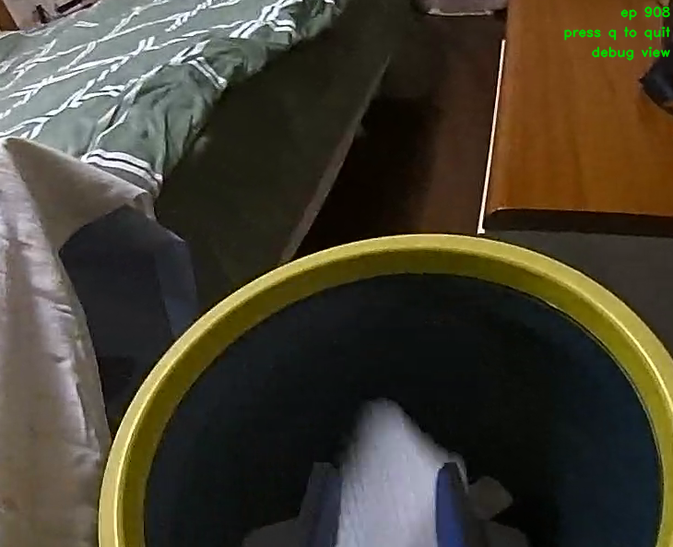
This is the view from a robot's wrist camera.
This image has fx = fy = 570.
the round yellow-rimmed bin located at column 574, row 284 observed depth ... 0.23 meters
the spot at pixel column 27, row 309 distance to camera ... 0.30 meters
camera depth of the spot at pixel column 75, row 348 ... 0.32 meters
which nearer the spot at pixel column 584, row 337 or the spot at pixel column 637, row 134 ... The spot at pixel column 584, row 337
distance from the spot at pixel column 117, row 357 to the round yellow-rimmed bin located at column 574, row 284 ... 0.45 meters
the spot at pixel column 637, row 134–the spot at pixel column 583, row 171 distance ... 0.10 meters
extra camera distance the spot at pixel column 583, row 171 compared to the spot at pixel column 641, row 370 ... 0.30 meters
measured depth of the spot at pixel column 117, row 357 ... 0.53 meters
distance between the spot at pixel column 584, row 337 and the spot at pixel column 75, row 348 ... 0.29 meters
